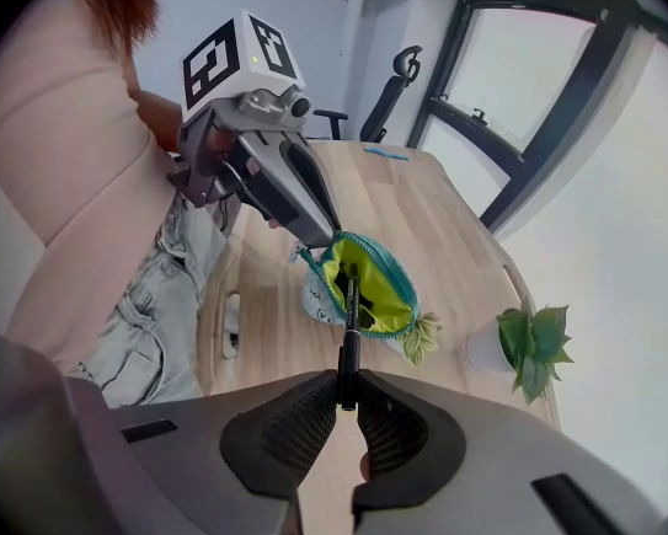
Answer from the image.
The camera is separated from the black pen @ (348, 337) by 0.125 meters.
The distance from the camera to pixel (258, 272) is 0.343 meters.
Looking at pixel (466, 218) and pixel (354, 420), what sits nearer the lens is pixel (354, 420).
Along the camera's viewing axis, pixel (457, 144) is 0.857 meters out.
